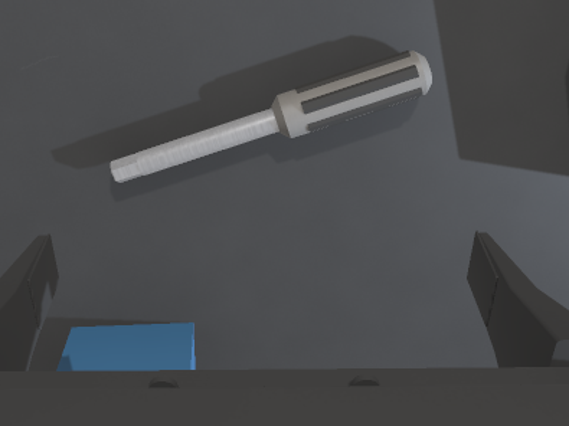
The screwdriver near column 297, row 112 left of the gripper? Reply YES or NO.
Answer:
NO
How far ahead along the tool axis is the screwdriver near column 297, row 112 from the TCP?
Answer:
8.4 cm
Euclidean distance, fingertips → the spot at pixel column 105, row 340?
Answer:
13.1 cm
